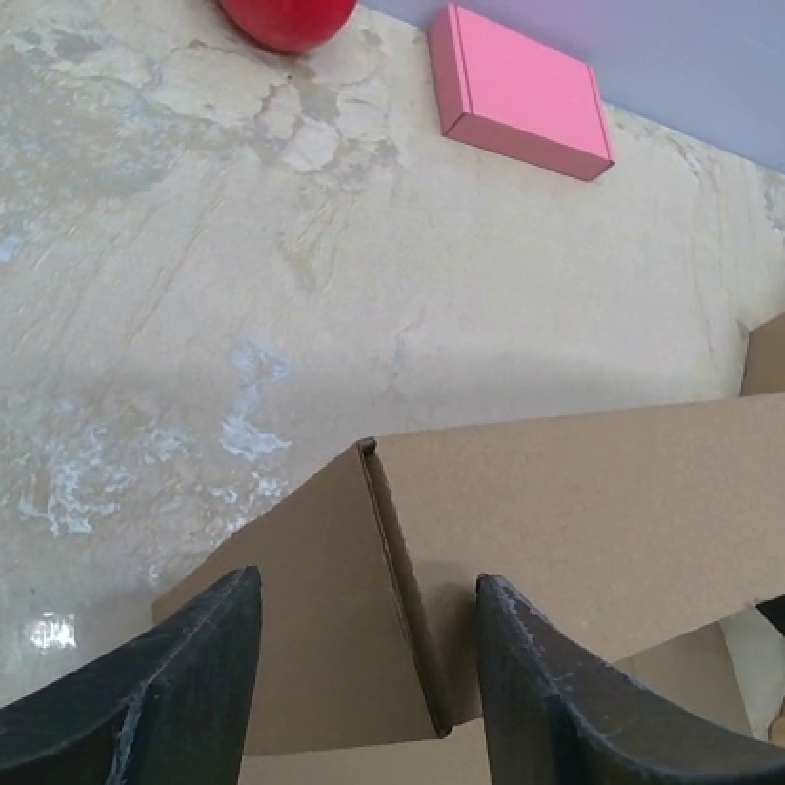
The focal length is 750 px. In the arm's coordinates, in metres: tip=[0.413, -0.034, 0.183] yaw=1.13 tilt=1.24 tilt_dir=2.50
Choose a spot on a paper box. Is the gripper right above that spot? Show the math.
Paper box: pixel (519, 100)
Spot straight below the gripper: (355, 589)
Error right in the image ≈ 0.180 m
Error up in the image ≈ 0.347 m
Image right, in the arm's axes = (cos(yaw), sin(yaw)) = (cos(1.13), sin(1.13)) = (0.427, 0.904)
Image up, in the arm's axes = (-sin(yaw), cos(yaw)) = (-0.904, 0.427)
Move = error right · image right + error up · image up = 0.180 · (0.427, 0.904) + 0.347 · (-0.904, 0.427) = (-0.237, 0.311) m
Target = tip + move = (0.413, -0.034) + (-0.237, 0.311) = (0.176, 0.277) m
Distance to move = √((-0.237)² + 0.311²) = 0.391 m
Lined up (within 0.02 m)? 0.391 ≥ 0.02, so no
